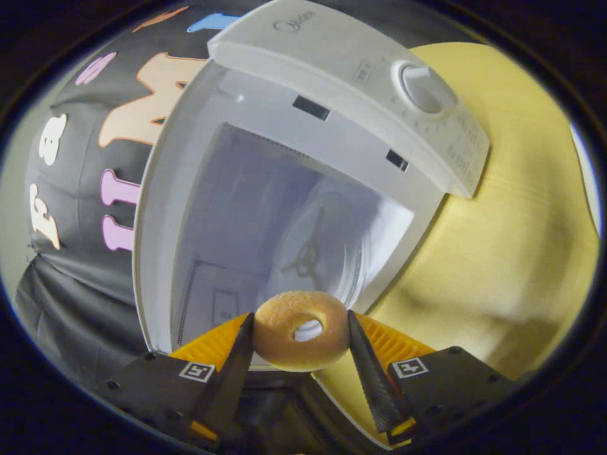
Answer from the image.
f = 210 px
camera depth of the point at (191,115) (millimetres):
80
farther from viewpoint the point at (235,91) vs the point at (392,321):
point at (392,321)
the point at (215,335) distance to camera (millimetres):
95
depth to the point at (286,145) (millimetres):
112
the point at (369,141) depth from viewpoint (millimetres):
125
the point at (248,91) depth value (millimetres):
84
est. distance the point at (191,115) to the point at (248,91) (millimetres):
34
